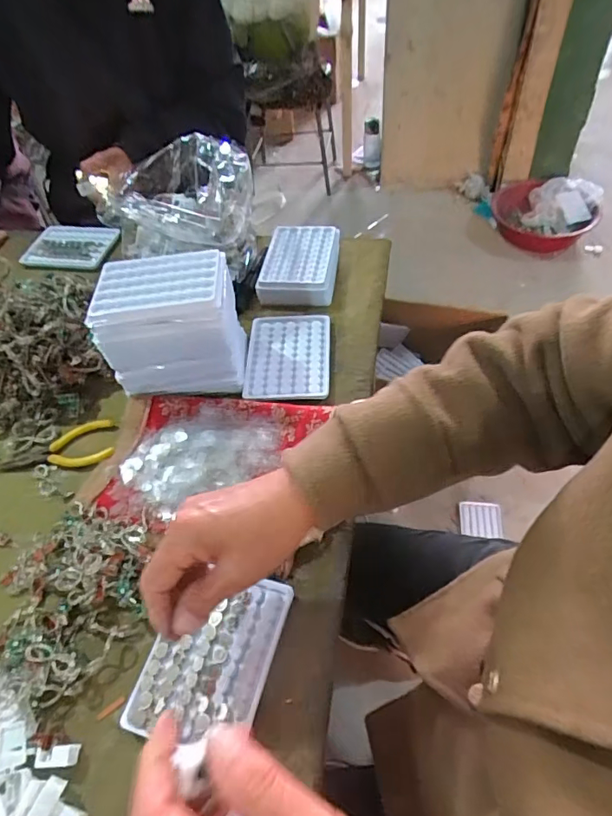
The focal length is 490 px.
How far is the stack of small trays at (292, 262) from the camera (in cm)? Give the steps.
Edge pixels: (261, 268), (337, 267)
True size ≈ 10.3 cm
Apparent size = √((337 - 261)² + (268 - 267)²) = 76 px
Depth = focal length · true size / apparent size = 490 · 10.3 / 76 = 66.4 cm
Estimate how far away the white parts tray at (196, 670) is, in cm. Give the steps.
Edge pixels: (121, 728), (292, 588)
True size ≈ 17.3 cm
Apparent size = √((292 - 121)² + (728 - 588)²) = 221 px
Depth = focal length · true size / apparent size = 490 · 17.3 / 221 = 38.4 cm
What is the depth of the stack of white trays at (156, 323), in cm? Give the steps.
Edge pixels: (86, 326), (242, 327)
True size ≈ 16.9 cm
Apparent size = √((242 - 86)² + (327 - 326)²) = 156 px
Depth = focal length · true size / apparent size = 490 · 16.9 / 156 = 53.1 cm
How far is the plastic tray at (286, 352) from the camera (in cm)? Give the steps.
Edge pixels: (246, 358), (330, 358)
True size ≈ 9.8 cm
Apparent size = 330 - 246 = 84 px
Depth = focal length · true size / apparent size = 490 · 9.8 / 84 = 57.2 cm
